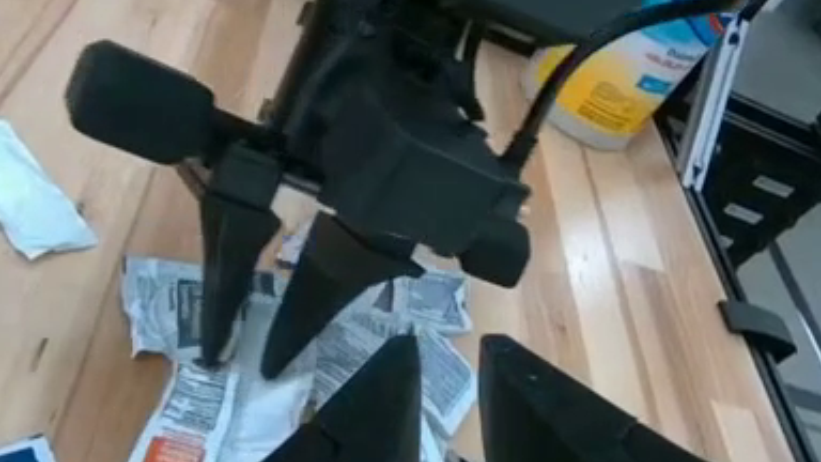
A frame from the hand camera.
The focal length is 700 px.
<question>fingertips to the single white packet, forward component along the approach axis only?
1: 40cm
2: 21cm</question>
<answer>2</answer>
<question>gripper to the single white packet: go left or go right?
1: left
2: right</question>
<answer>1</answer>
